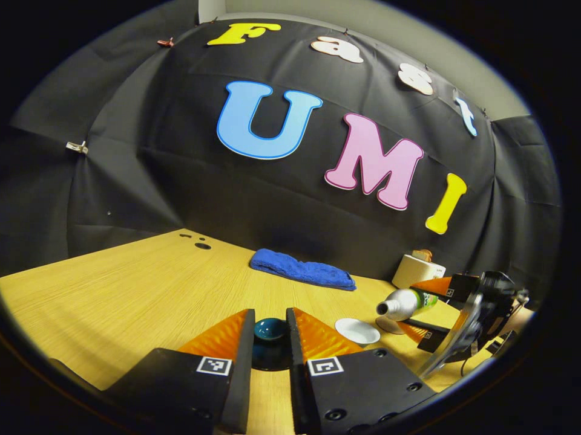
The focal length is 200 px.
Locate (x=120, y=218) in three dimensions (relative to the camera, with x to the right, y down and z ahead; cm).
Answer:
(-62.0, -0.1, 51.5)

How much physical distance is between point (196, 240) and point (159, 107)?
23.96 inches

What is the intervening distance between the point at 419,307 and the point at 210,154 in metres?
0.73

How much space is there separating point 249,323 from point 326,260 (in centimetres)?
67.5

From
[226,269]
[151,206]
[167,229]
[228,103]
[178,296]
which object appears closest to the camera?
[178,296]

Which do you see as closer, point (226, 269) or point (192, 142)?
point (226, 269)

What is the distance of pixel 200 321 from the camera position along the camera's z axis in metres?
0.22

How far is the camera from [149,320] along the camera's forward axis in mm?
170

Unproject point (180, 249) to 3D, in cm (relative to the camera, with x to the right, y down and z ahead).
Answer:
(-31.9, 10.6, 49.8)

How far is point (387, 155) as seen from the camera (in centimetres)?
66.0

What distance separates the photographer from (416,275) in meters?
0.65

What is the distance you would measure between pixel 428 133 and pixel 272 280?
3.114 feet

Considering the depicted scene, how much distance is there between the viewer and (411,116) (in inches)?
24.93

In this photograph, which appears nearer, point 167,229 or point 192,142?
point 192,142

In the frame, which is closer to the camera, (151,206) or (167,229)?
(151,206)

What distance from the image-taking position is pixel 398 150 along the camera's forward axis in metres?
0.66

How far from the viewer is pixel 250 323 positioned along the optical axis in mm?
108

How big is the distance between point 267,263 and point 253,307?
0.25 metres

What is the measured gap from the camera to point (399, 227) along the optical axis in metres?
0.73

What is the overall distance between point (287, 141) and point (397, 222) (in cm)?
55.6

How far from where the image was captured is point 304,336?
0.09 m

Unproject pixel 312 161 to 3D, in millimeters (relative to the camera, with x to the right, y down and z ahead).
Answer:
(78, -219, 652)

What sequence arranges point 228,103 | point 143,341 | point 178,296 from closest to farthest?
point 143,341, point 178,296, point 228,103
